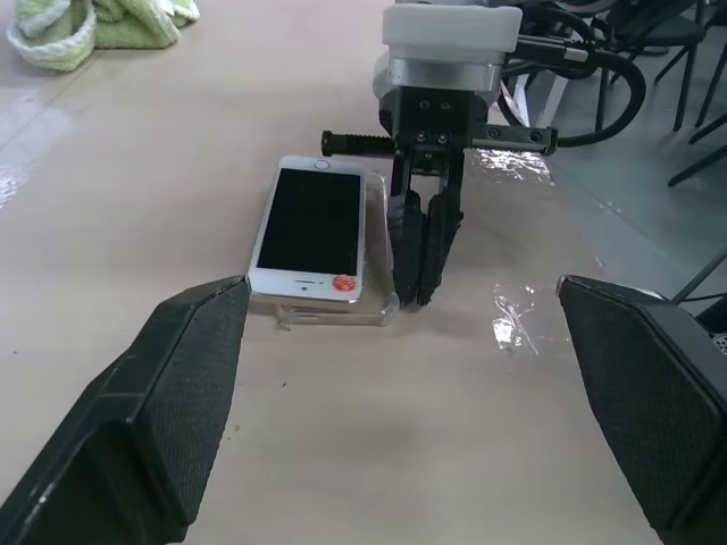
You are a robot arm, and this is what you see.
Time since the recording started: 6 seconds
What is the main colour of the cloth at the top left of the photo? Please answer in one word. Green
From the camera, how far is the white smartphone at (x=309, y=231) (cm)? 23.7
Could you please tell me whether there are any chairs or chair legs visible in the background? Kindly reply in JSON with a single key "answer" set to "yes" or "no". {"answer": "yes"}
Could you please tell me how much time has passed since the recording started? 6 seconds
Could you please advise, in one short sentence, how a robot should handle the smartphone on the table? Please grip it gently by its side edges and avoid pressing on the screen.
